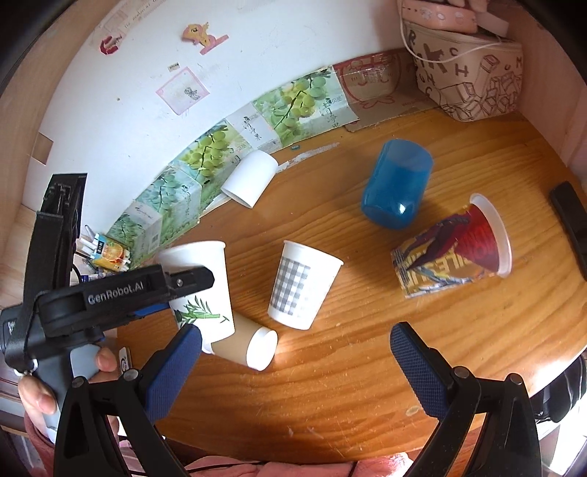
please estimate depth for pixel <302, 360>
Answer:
about 0.263 meters
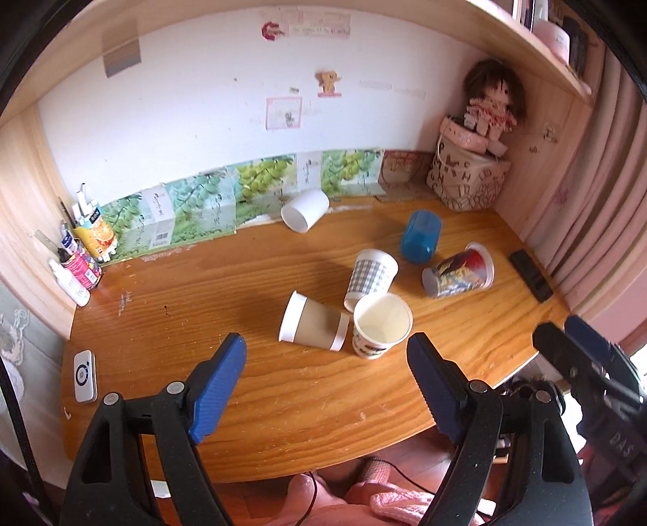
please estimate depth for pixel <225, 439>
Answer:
about 0.255 meters
